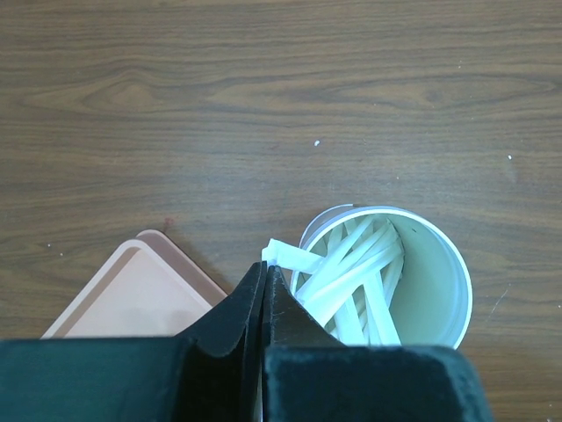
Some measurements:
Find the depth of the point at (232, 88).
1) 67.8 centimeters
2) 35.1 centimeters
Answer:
2) 35.1 centimeters
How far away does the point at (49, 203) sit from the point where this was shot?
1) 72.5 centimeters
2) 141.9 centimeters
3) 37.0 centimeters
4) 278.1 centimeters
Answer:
3) 37.0 centimeters
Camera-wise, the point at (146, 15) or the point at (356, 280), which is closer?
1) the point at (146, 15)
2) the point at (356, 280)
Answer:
2) the point at (356, 280)
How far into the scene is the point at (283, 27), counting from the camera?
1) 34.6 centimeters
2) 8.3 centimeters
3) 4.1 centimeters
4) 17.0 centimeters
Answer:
1) 34.6 centimeters
